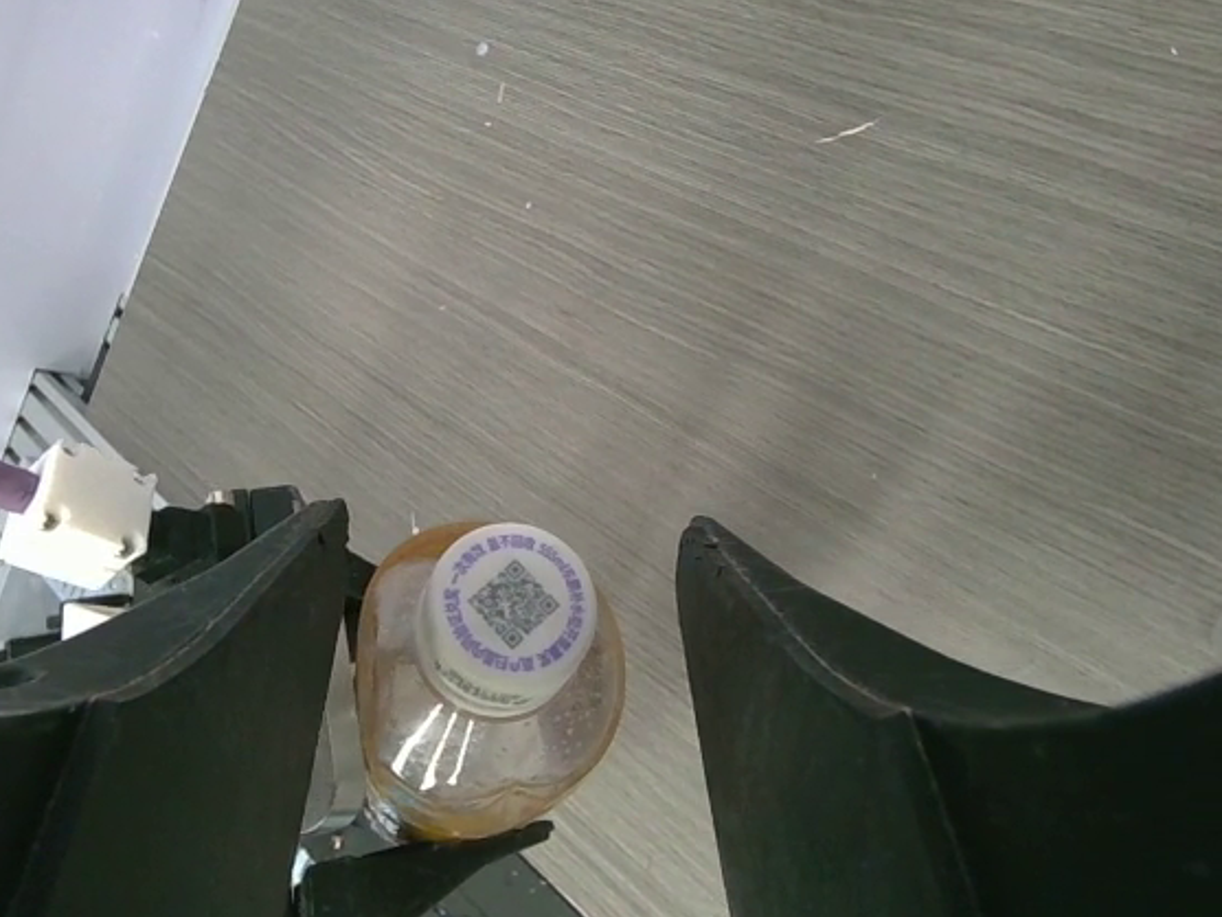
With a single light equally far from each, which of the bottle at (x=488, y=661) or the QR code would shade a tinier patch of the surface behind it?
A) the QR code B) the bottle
A
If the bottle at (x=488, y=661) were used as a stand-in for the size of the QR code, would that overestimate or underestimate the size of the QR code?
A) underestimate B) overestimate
B
